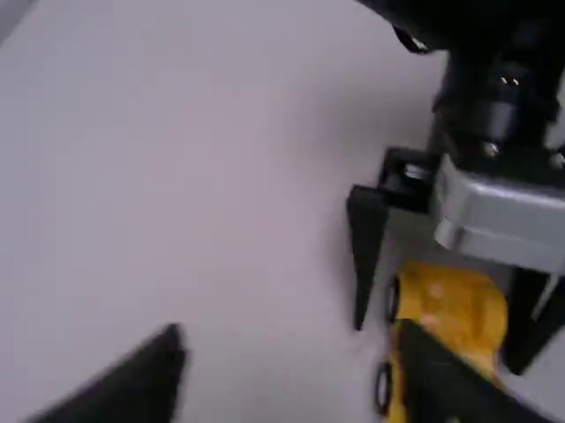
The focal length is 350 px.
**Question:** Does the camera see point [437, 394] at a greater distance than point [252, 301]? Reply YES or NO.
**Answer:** NO

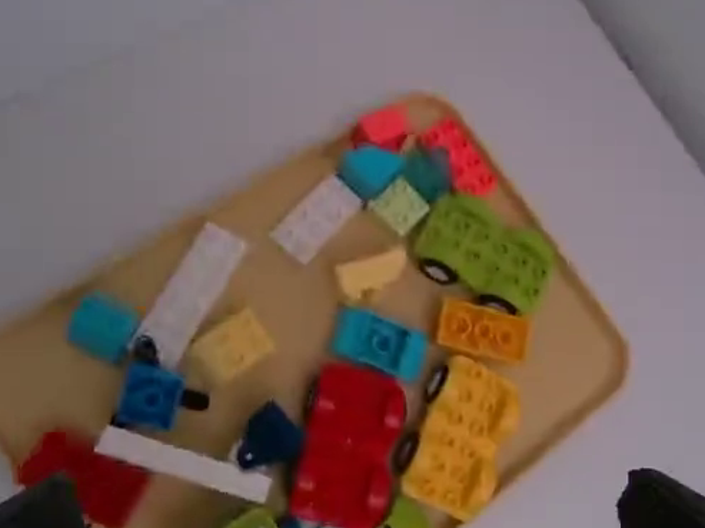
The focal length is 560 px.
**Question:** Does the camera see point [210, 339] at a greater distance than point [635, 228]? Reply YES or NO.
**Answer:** NO

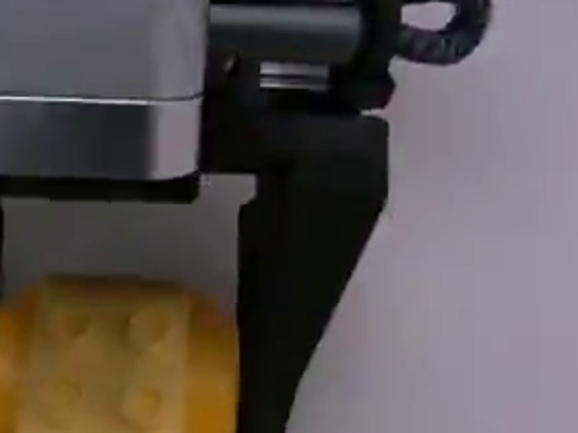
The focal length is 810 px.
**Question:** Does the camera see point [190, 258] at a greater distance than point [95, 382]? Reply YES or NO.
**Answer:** YES

